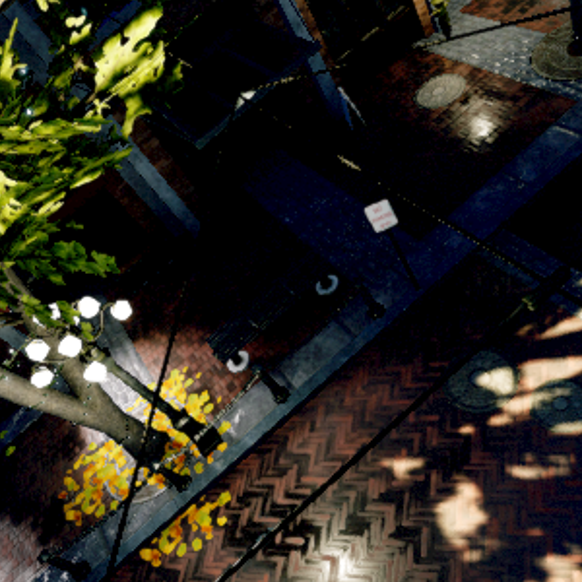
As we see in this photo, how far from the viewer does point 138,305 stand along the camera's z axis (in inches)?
505

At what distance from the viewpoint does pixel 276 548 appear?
834 cm

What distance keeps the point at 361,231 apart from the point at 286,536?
211 inches

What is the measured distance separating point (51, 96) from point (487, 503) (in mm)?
6629

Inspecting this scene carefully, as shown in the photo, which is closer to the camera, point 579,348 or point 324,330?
point 579,348

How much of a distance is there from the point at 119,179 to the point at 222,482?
648cm

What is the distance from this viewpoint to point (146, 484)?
9.04 m

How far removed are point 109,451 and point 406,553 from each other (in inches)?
218

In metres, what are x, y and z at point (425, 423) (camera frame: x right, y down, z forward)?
(1.87, 1.86, 8.43)

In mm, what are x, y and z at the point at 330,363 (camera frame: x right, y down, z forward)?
(635, 1165, 9623)

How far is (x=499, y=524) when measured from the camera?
721cm

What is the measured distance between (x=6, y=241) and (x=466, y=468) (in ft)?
19.6

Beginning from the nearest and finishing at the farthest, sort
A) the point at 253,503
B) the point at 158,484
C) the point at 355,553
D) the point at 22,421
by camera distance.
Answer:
1. the point at 355,553
2. the point at 253,503
3. the point at 158,484
4. the point at 22,421

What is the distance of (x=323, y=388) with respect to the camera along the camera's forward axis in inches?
377

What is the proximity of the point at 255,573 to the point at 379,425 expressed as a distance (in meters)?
2.62

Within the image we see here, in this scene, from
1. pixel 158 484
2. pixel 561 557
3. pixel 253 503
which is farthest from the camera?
pixel 158 484

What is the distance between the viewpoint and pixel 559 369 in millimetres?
8026

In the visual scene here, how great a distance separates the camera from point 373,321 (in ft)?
32.0

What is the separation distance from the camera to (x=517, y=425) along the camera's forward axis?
7.83 metres

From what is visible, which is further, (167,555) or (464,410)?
(167,555)

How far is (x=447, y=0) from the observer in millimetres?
13170

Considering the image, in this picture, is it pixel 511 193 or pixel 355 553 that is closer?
pixel 355 553

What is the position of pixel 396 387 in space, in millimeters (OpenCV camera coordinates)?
(1564, 1437, 9004)
